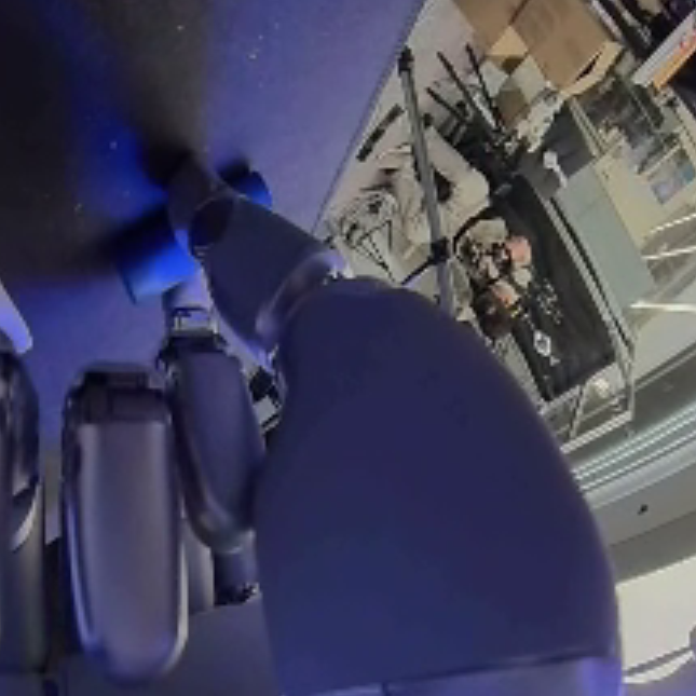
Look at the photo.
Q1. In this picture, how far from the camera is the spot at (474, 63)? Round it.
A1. 181 centimetres.

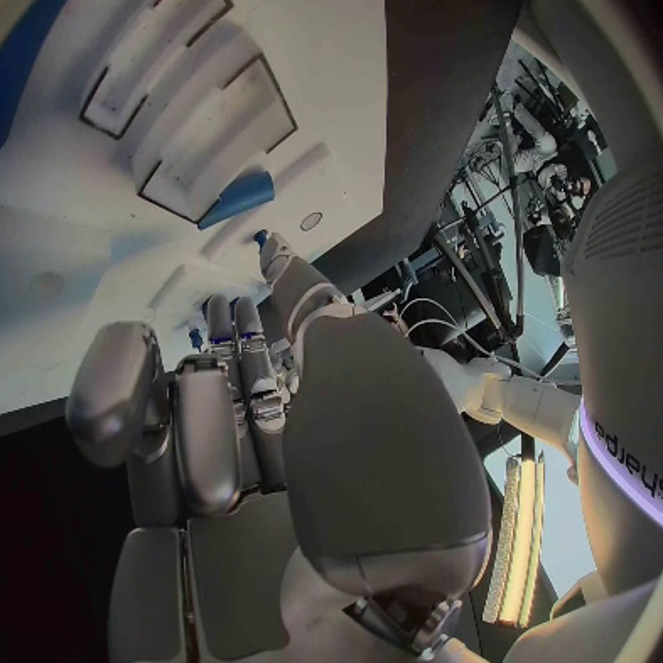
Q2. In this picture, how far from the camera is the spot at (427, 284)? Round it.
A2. 142 centimetres.

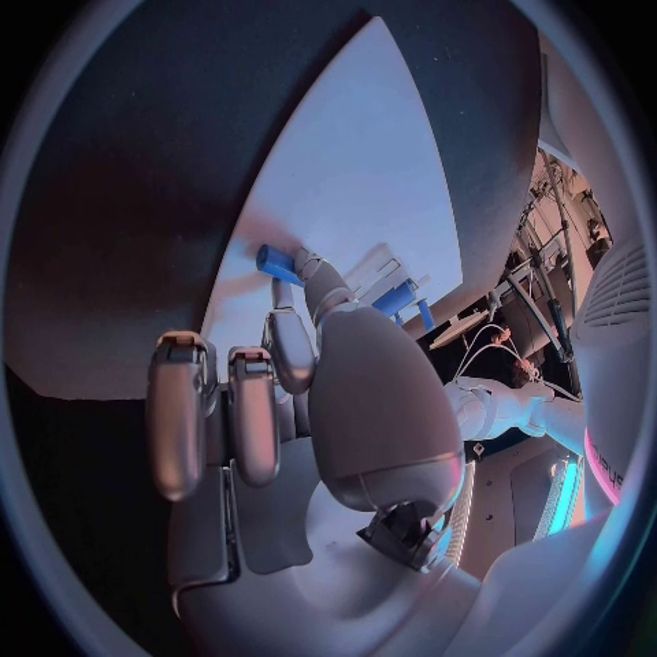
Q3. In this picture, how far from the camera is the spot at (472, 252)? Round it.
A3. 23 centimetres.

